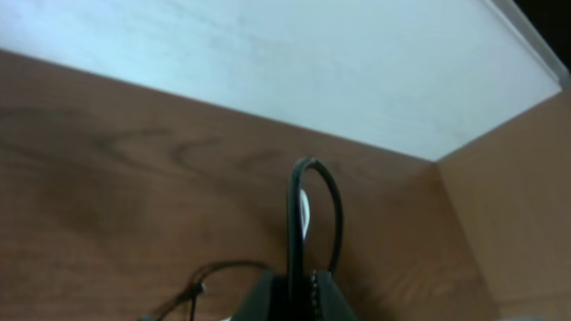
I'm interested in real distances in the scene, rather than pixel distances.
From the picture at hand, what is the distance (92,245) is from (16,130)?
14.4cm

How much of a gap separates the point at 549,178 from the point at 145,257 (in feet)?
2.89

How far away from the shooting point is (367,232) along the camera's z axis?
25.60 inches

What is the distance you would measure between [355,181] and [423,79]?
235mm

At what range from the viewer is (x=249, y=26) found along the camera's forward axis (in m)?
0.44

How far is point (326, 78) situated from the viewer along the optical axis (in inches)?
22.20

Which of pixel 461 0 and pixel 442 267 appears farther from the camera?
pixel 442 267

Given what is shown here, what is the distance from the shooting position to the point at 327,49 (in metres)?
0.51

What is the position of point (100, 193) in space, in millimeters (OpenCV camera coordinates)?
(-204, 37, 384)

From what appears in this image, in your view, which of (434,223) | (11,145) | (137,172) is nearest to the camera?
(11,145)

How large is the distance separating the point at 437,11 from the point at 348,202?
0.35 meters

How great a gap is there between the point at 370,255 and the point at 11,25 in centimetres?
60.4

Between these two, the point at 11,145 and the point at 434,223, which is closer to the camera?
the point at 11,145

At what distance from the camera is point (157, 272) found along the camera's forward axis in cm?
37.9

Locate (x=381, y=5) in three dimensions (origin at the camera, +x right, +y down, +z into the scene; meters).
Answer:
(0.129, -0.207, 0.460)

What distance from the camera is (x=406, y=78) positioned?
0.61 meters

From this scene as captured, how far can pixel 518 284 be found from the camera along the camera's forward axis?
0.80m

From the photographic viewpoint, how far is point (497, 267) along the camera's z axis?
84.3 centimetres

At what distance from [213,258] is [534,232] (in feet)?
2.55

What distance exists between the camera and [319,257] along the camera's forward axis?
0.54 meters

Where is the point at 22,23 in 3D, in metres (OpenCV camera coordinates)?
(-0.278, -0.145, 0.373)

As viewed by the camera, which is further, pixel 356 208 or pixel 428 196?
pixel 428 196

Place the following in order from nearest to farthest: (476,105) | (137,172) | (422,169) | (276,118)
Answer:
(137,172), (276,118), (476,105), (422,169)
